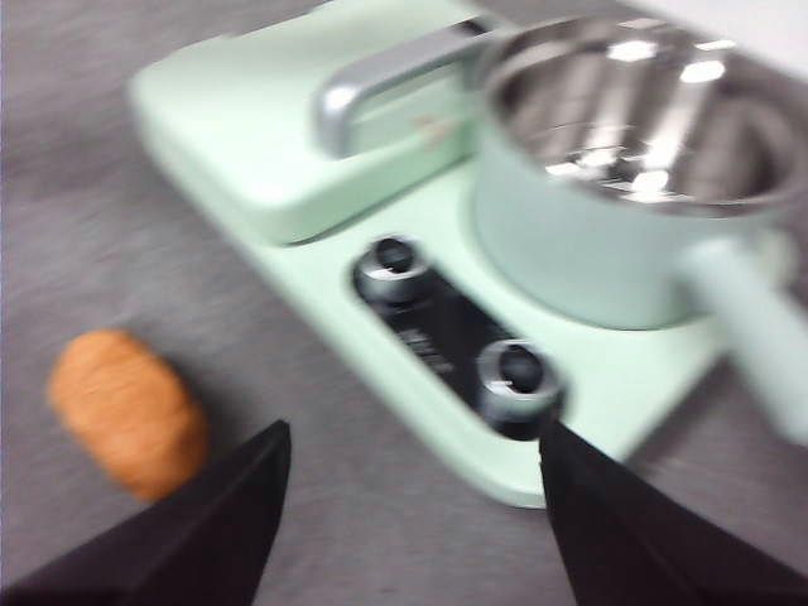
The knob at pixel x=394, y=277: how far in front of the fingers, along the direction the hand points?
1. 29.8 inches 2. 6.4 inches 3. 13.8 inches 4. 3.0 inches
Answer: 2.
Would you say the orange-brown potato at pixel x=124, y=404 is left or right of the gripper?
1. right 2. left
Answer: 2.
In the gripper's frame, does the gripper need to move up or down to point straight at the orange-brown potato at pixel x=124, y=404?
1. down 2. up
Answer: 1.
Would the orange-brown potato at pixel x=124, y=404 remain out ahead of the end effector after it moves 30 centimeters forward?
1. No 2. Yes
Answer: 1.
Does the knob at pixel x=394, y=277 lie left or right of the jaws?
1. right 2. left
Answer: 2.
